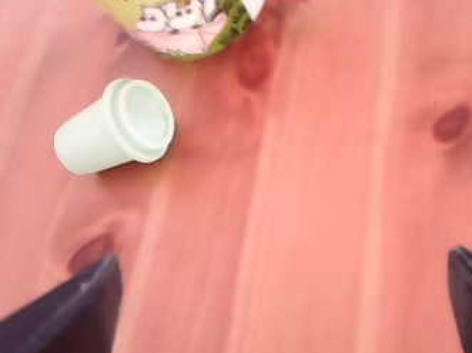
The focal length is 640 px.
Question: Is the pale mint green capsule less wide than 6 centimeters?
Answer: Yes.

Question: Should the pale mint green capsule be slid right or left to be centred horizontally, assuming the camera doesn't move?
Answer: Right.

